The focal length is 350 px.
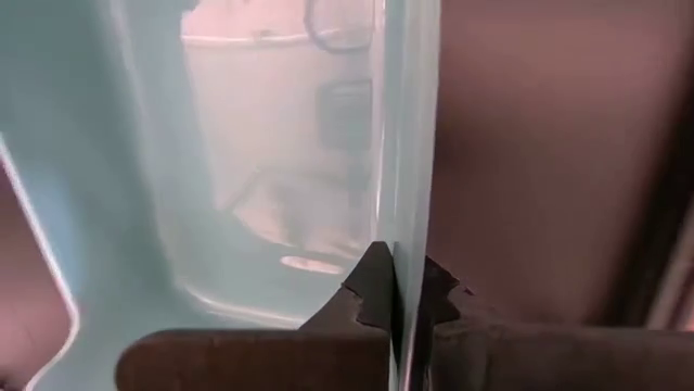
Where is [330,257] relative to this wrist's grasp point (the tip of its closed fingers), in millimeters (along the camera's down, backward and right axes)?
(11, -67, -20)

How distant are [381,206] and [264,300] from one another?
0.09 m

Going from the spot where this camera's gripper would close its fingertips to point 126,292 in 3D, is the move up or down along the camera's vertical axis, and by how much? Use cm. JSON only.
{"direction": "down", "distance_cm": 3.0}

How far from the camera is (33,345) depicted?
231 millimetres

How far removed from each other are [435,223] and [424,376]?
0.11m

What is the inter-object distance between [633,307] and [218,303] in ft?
0.71

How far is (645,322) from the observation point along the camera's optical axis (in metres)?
0.17

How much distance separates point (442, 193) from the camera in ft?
0.54

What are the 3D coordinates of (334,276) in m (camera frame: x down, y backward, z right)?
(0.039, -0.179, -0.007)

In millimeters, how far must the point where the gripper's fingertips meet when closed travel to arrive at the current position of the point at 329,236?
67

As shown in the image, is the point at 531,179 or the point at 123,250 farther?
the point at 123,250

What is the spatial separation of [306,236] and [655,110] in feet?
0.53

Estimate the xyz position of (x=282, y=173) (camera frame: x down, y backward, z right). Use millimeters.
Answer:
(-12, -166, -31)

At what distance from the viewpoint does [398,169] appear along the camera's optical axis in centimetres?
14.8

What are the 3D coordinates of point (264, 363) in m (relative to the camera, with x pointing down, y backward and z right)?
(0.017, -0.036, -0.009)

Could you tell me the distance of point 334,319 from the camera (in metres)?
0.06

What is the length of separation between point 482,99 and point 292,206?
9.9 centimetres

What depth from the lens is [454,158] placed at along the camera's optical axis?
0.522 feet

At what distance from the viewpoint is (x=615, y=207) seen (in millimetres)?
159

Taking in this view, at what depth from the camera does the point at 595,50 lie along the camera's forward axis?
0.456ft

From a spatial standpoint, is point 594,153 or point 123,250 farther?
point 123,250

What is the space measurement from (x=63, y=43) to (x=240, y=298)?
14.7 centimetres

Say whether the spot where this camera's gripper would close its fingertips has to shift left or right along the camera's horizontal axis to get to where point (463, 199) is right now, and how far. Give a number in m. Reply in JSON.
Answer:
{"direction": "right", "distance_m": 0.043}

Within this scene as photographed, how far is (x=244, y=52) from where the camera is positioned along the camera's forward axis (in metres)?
0.15
